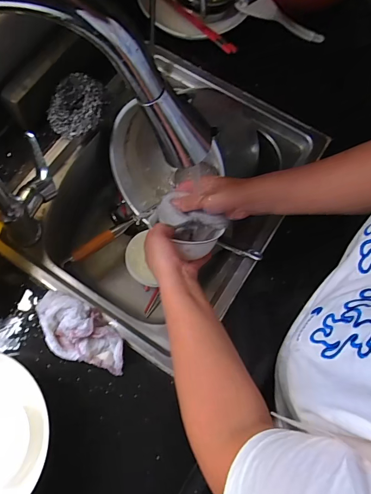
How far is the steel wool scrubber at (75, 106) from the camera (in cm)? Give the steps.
Edge pixels: (75, 72), (75, 139)
Actual size ~ 11.4 cm
Size in pixels = 139 - 72 = 67 px
Focal length ~ 350 px
Depth = focal length * actual size / size in pixels = 350 * 11.4 / 67 = 59.6 cm
